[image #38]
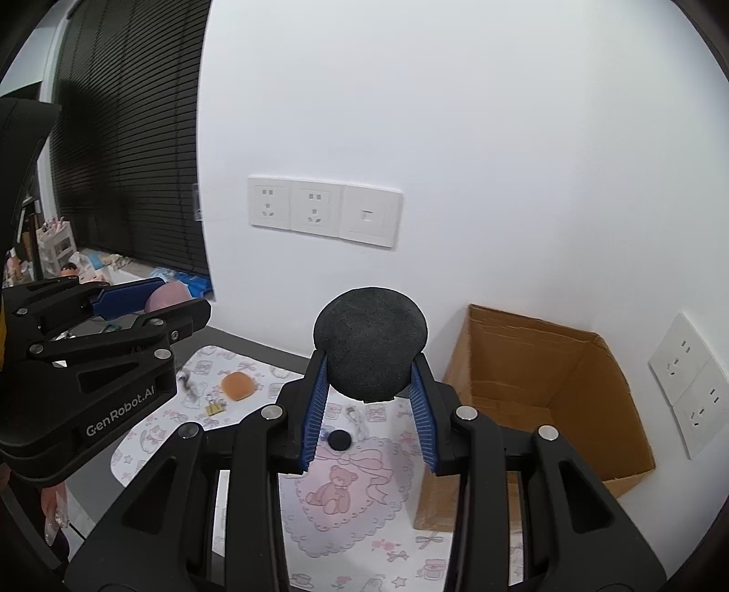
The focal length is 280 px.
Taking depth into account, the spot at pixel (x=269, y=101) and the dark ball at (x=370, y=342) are 406 mm apart.
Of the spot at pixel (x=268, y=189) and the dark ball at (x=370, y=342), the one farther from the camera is the spot at pixel (x=268, y=189).
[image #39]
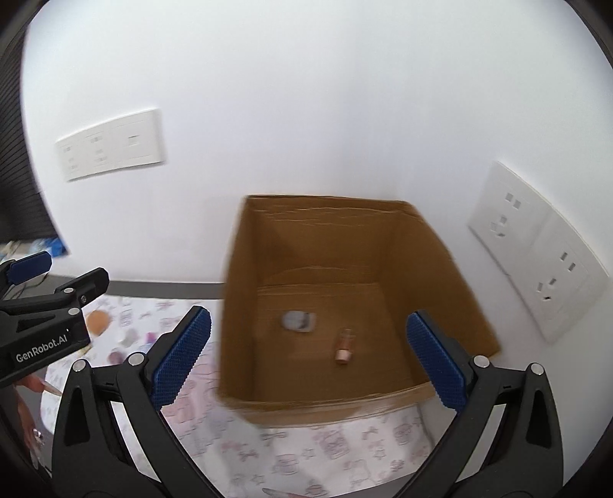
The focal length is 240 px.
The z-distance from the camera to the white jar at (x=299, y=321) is 388 mm.
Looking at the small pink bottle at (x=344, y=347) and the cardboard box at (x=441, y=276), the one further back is the small pink bottle.
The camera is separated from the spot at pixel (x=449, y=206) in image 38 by 366 mm.
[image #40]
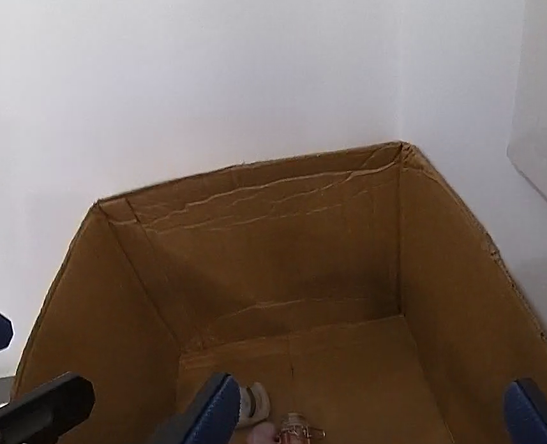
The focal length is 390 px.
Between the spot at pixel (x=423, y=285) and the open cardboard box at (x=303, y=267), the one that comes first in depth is the spot at pixel (x=423, y=285).
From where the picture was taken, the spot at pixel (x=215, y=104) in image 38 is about 352 mm away.
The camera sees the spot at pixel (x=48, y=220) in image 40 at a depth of 335 mm.
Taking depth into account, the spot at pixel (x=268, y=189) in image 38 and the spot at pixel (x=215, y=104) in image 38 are 191 mm apart.
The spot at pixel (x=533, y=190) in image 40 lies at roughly 136 mm from the camera.
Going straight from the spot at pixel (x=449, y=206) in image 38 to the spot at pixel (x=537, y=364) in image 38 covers 325 mm.
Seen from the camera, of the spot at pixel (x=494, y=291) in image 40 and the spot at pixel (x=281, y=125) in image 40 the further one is the spot at pixel (x=281, y=125) in image 40.
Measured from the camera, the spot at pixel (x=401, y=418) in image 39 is 279 mm away.
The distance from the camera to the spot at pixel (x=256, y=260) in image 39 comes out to 398 mm.
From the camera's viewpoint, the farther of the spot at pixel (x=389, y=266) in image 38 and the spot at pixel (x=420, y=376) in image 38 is the spot at pixel (x=389, y=266) in image 38.
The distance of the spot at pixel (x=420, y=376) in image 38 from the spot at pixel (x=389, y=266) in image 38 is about 347 mm.
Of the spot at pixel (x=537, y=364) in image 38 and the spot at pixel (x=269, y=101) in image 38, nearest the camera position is the spot at pixel (x=269, y=101) in image 38.
